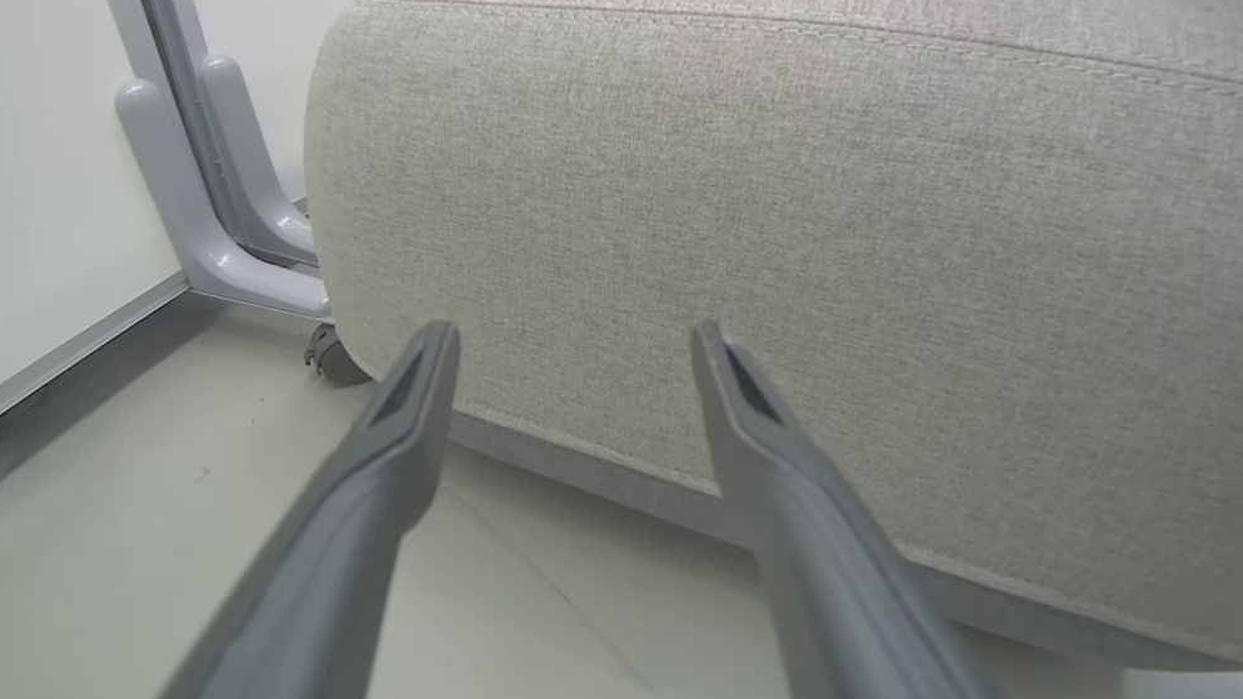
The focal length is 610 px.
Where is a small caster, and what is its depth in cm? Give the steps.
Pixel: (335, 374)
Opposite edges: (313, 335), (349, 387)
Span in pixels = √((349 − 313)² + (387 − 335)²) = 63 px
Actual span ≈ 5.7 cm
Distance from the camera = focal length × actual span / span in pixels = 610 × 5.7 / 63 = 55.2 cm
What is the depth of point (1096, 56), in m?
0.190
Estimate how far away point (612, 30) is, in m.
0.240
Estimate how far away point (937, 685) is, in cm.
5.2
